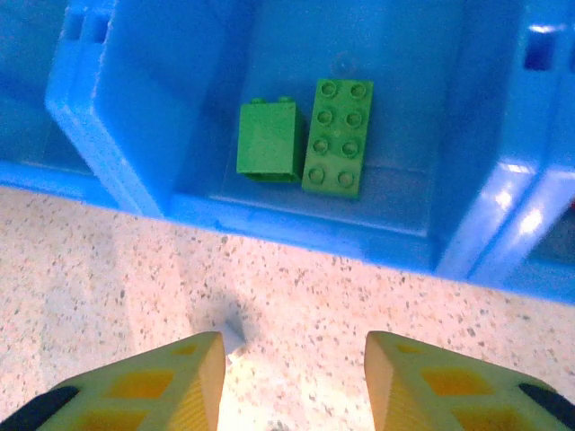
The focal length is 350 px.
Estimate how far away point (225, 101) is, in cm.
21.1
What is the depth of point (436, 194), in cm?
18.9
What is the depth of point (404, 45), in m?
0.206
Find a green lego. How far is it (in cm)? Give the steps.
Pixel: (342, 105)
Endpoints: (329, 193), (346, 80)
Size in the image = √((346 − 329)² + (193 − 80)²) = 114 px
Real size ≈ 6.3 cm
Distance from the camera = focal length × real size ÷ size in the image = 350 × 6.3 ÷ 114 = 19.3 cm
